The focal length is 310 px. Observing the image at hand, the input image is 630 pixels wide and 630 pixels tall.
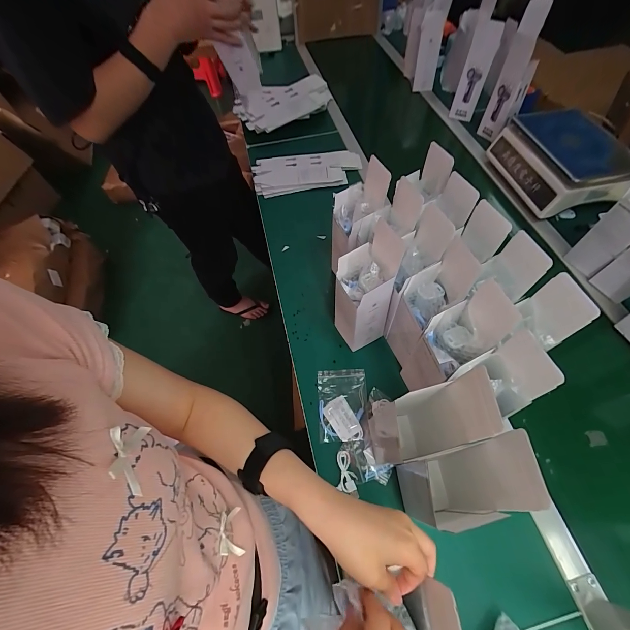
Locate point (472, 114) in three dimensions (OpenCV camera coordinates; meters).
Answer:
(0.493, -0.622, 0.972)

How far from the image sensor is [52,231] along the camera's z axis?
5.014ft

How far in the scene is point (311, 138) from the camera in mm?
997

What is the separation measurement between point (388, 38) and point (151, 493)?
1.72 m

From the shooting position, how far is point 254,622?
0.947ft

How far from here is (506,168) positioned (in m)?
0.81

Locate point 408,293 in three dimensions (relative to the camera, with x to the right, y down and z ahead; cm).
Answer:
(14.3, -3.1, 47.2)

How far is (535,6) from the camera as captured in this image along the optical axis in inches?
32.92

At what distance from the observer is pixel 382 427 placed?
517 millimetres

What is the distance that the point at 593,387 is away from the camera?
26.02 inches

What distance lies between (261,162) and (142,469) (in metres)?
0.88

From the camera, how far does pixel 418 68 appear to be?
1.03 meters

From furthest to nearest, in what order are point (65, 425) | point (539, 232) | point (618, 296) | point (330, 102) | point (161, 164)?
1. point (330, 102)
2. point (161, 164)
3. point (539, 232)
4. point (618, 296)
5. point (65, 425)

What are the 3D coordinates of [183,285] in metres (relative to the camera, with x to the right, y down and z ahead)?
(-0.760, -0.162, 1.833)

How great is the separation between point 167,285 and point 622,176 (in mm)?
1936

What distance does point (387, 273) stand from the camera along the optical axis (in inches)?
18.70

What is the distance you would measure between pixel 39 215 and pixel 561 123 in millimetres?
1987

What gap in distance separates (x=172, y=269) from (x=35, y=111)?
1205 mm

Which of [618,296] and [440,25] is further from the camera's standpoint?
[440,25]

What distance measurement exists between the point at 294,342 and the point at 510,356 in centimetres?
38.1

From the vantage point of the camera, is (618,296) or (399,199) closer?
(399,199)

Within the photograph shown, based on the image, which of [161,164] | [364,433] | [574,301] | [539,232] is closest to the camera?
[574,301]
